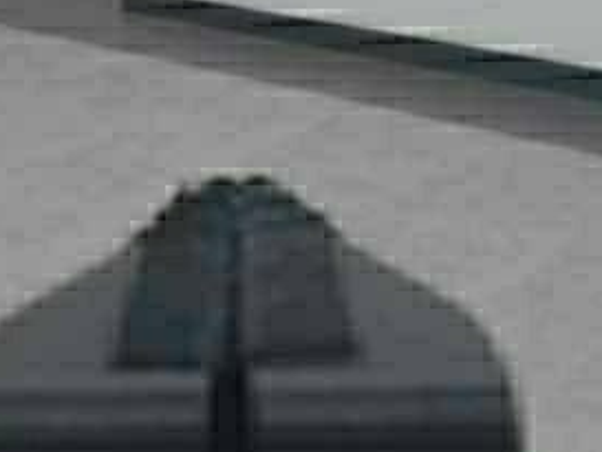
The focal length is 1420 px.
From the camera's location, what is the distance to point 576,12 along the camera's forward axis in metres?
3.381

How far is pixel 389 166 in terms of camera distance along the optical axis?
3.032 m

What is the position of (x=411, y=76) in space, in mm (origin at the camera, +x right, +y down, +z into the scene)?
(278, -381, 3632)

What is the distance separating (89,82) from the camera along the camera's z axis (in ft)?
11.886

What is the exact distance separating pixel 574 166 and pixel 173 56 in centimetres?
132.6

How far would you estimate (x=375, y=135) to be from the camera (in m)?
3.193

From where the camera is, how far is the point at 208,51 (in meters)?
3.883

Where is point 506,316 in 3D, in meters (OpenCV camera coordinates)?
(0.341, 0.150, 2.407)

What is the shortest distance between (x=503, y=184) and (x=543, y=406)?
0.843 meters

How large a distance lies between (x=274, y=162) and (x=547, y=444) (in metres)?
1.096

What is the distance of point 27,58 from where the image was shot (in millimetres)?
3836

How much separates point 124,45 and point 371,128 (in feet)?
3.409

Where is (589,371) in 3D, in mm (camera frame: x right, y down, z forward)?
(447, 226, 2243)

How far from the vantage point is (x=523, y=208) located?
2810 millimetres

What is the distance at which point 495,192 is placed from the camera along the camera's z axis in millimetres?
2889

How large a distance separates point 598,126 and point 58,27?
1730 mm

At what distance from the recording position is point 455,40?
363.8 centimetres
